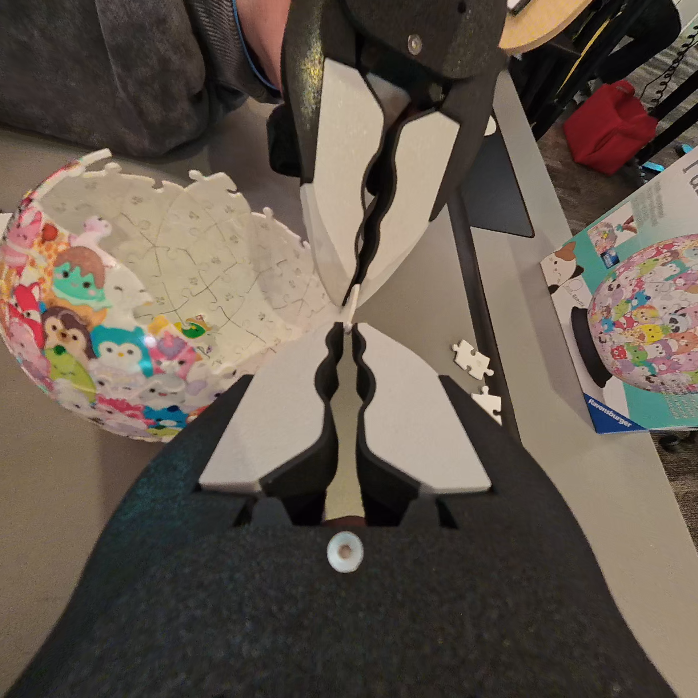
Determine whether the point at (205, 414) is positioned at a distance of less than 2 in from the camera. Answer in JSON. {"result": false}
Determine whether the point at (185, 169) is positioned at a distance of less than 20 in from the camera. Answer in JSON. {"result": true}
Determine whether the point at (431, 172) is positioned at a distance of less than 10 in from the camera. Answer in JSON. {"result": true}
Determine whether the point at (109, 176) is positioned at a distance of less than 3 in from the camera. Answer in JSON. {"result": false}
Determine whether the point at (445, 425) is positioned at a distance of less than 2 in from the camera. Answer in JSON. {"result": false}
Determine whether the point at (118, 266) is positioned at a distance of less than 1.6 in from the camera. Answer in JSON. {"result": false}
